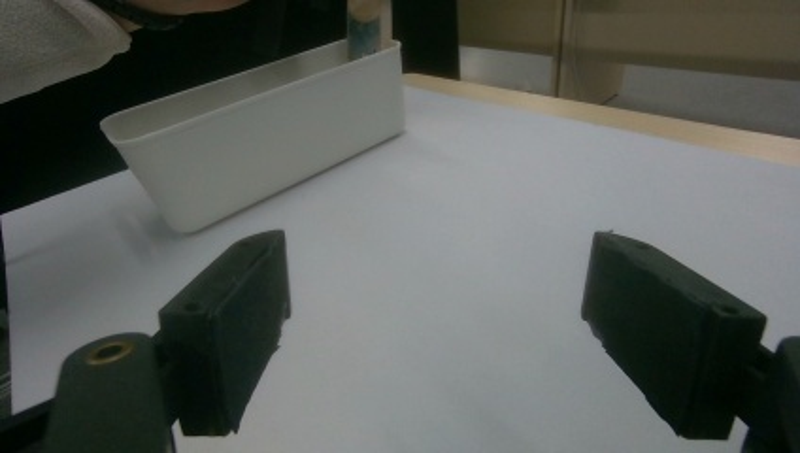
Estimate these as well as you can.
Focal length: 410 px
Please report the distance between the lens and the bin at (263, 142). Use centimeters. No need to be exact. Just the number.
36
